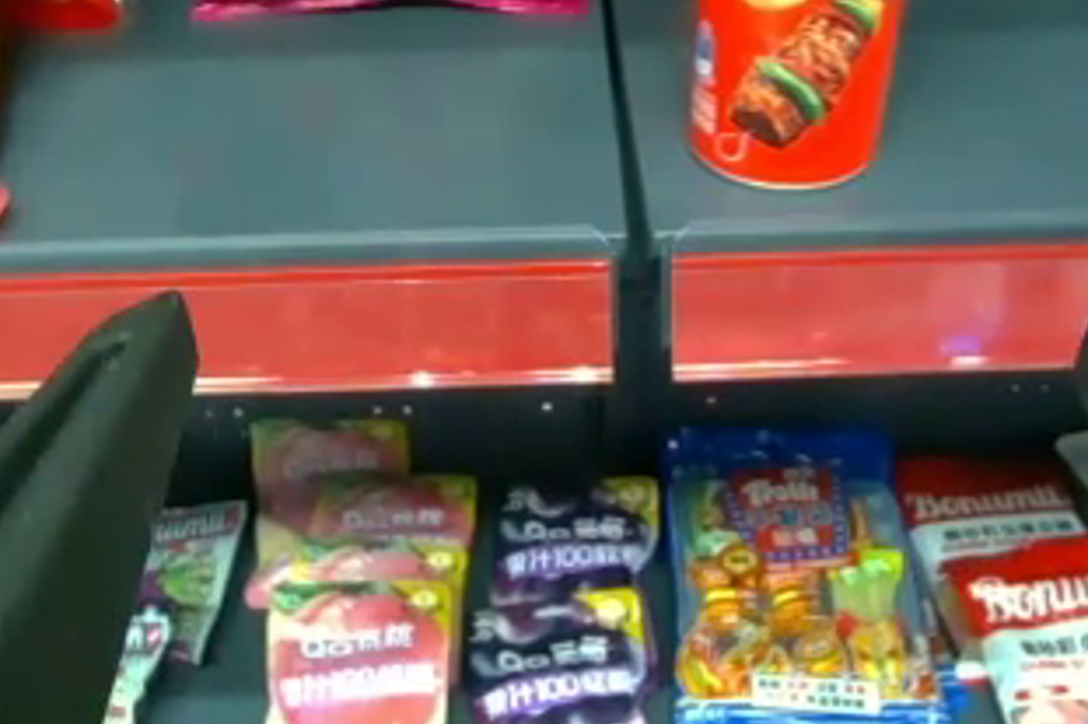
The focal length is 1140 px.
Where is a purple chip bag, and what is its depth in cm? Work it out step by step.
Pixel: (554, 652)
Opposite edges: (474, 723), (638, 706)
Size in the image = sqrt((638 - 474)**2 + (723 - 706)**2) = 165 px
Actual size ~ 9.7 cm
Distance = focal length * actual size / size in the image = 1140 * 9.7 / 165 = 67.0 cm
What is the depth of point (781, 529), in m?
0.746
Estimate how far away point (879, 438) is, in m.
0.802
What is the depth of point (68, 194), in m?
0.385
